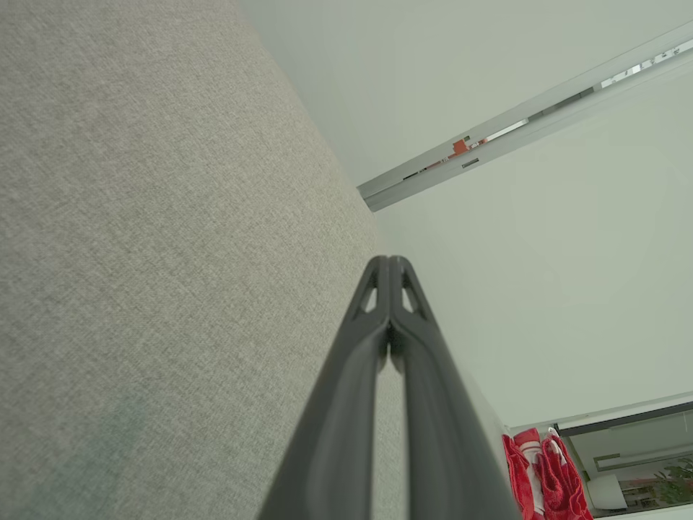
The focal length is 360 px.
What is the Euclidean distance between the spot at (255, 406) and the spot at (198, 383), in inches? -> 1.4 inches.
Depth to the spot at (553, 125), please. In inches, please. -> 24.4 inches.
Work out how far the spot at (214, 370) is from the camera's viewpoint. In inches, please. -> 7.2 inches.
